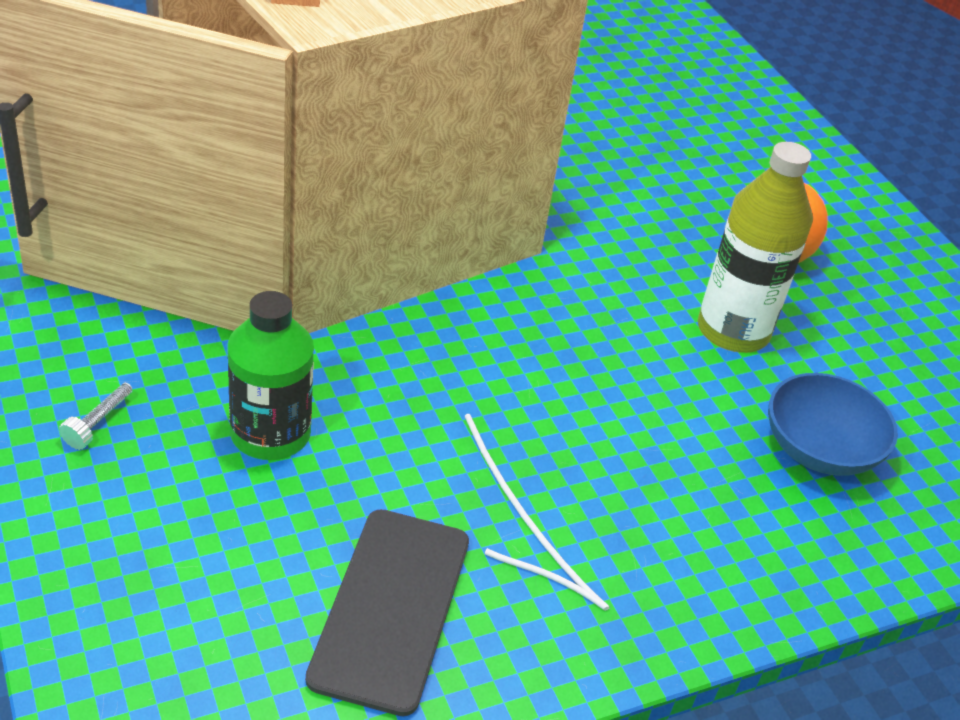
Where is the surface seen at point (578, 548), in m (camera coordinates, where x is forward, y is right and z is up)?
(0.956, 0.073, -0.139)

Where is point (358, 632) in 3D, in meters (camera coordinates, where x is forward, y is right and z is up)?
(0.871, -0.082, -0.183)

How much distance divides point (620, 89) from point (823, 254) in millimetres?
321

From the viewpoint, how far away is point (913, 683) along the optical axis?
1.832 metres

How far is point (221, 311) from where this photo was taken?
106.8 cm

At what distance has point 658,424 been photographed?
1059 millimetres

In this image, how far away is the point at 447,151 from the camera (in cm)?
104.8

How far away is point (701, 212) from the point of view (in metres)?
1.282

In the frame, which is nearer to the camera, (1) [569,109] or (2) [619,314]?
(2) [619,314]

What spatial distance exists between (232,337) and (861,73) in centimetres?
250.5

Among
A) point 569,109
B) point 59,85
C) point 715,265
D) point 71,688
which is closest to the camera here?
point 71,688

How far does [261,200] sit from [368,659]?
353 millimetres

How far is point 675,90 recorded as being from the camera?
1447 millimetres

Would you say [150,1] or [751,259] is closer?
[751,259]

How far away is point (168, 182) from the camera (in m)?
0.992

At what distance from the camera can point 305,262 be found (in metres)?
1.035

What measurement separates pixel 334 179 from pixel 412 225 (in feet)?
0.342
